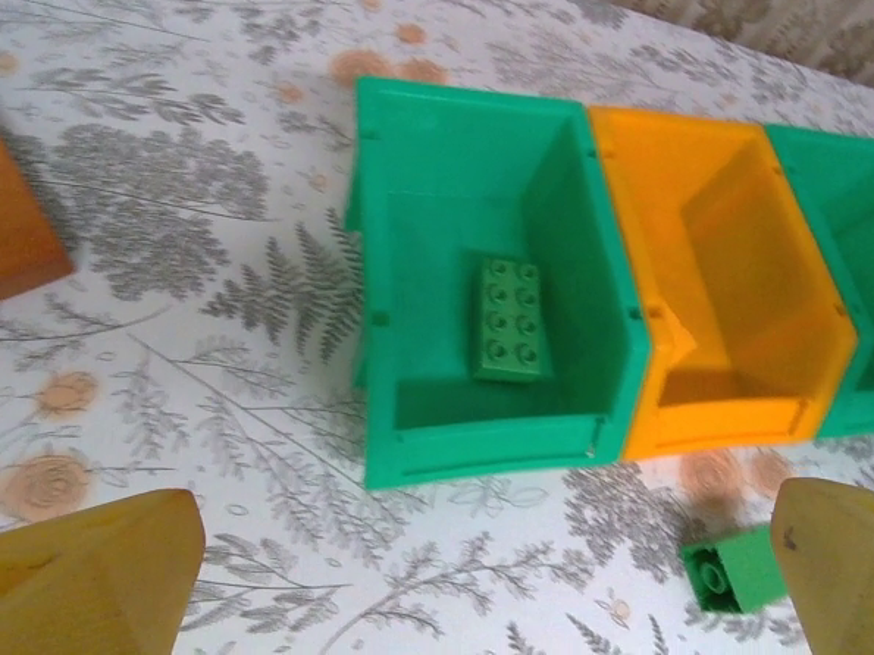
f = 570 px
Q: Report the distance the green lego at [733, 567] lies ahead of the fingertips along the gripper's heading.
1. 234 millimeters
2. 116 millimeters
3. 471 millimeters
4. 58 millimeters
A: 2
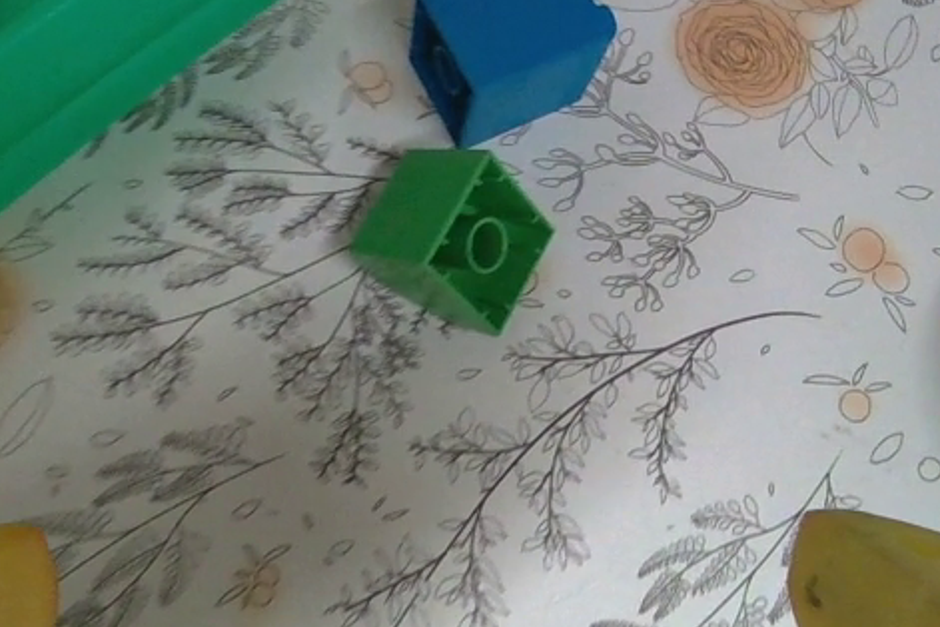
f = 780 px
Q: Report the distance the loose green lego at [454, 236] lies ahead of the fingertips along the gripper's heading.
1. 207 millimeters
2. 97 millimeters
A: 2
